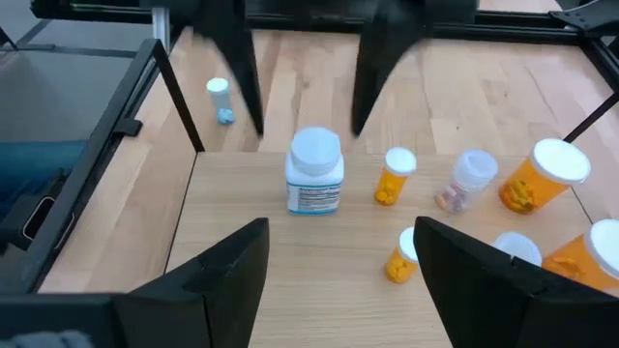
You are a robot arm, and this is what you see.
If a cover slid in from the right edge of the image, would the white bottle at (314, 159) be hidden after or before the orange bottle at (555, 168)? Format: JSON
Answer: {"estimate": "after"}
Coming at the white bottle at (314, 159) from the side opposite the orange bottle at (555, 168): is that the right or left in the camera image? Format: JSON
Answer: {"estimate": "left"}
